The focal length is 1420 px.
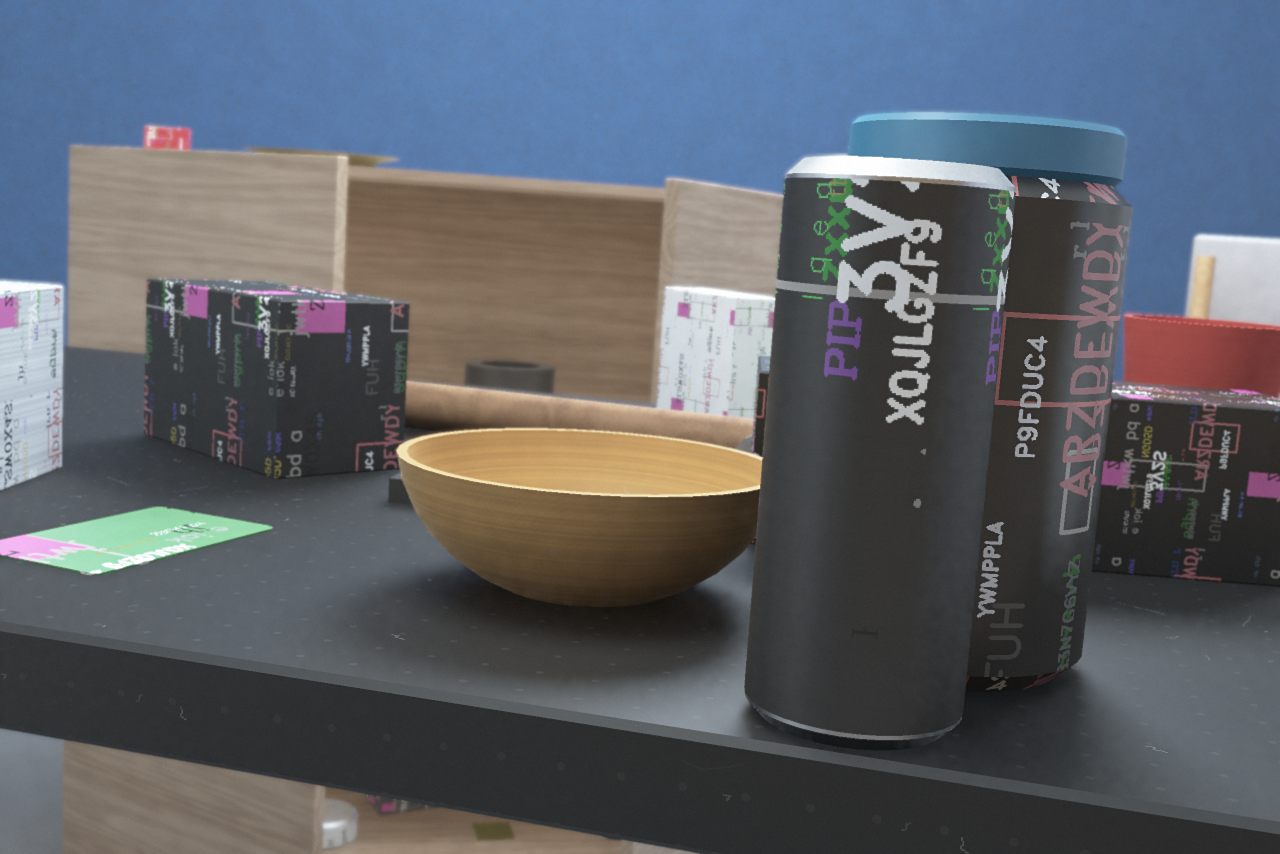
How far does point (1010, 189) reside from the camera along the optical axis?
31.8cm

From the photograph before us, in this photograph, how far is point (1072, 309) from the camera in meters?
0.360

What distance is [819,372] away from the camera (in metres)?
0.318

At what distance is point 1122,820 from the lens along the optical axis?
1.010 feet

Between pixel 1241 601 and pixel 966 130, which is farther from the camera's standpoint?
pixel 1241 601

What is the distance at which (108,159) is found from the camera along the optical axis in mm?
1525

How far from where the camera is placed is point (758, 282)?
1608mm

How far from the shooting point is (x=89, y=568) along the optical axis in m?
0.436

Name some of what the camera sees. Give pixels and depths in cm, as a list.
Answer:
- bowl (584, 527): 39.7 cm
- can (876, 447): 31.4 cm

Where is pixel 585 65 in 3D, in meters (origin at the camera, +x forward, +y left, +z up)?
(3.278, 0.126, 0.834)

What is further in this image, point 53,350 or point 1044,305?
point 53,350

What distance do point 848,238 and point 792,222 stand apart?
18mm

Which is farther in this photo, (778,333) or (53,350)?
(53,350)

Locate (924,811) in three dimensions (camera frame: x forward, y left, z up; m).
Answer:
(0.319, -0.064, -0.086)

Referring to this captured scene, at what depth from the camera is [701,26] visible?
3.311 metres

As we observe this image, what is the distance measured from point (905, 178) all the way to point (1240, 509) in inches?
11.11

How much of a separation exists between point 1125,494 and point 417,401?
0.373 meters

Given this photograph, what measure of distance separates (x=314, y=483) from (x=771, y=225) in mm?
1101
